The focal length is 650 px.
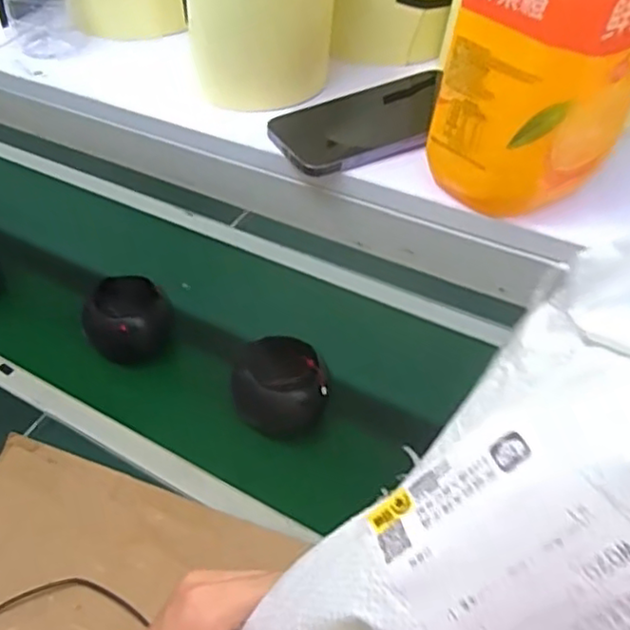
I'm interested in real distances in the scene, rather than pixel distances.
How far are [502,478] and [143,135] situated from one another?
37.9cm

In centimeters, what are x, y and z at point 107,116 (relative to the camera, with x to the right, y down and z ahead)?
(-16.7, -15.9, 49.9)

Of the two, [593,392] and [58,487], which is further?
[58,487]

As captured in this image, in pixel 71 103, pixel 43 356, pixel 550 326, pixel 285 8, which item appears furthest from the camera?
pixel 43 356

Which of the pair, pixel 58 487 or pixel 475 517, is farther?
pixel 58 487

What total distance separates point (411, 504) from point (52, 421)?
2.358 feet

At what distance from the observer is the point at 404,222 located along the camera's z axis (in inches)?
17.38

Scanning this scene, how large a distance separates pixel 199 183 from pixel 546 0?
0.264 metres

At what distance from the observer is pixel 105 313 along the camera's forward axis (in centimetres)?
89.3

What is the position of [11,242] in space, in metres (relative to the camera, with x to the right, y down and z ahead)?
(-0.520, -0.125, 1.035)

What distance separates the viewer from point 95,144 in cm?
53.3

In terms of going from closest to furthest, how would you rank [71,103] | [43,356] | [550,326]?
[550,326] → [71,103] → [43,356]

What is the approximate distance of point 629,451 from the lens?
0.704 feet

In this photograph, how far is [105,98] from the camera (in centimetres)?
49.3

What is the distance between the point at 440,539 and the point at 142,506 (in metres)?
0.607

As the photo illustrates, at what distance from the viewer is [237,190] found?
0.493 meters

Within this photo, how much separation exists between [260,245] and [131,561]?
2.021 feet

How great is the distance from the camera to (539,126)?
1.188ft

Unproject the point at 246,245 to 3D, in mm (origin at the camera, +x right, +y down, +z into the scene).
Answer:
(-130, -126, 1176)

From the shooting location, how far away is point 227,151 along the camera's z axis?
1.553ft

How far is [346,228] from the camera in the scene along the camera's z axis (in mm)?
467

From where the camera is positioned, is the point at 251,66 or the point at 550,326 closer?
the point at 550,326

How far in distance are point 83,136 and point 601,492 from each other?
1.562ft
